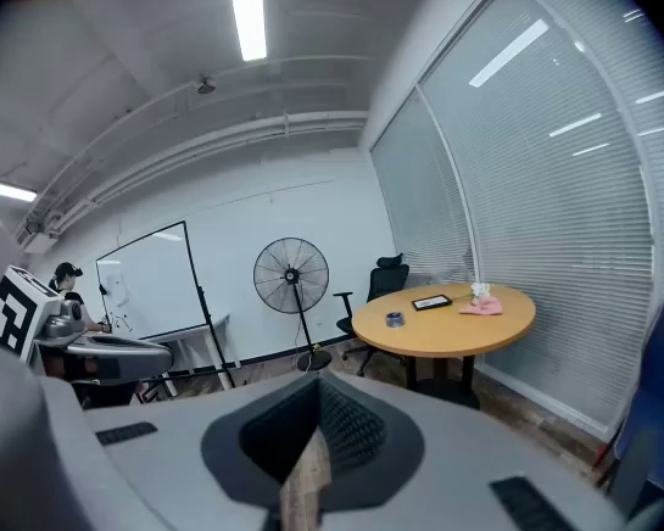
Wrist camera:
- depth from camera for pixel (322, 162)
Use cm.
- I'd estimate 234.8 cm.
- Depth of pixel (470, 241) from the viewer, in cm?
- Looks like 117.8 cm.
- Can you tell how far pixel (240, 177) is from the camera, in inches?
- It's roughly 85.7 in from the lens.
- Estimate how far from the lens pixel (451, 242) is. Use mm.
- Depth: 1396 mm.
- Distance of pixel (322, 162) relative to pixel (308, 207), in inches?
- I get 26.9 in.
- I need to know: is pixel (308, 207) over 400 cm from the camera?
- no
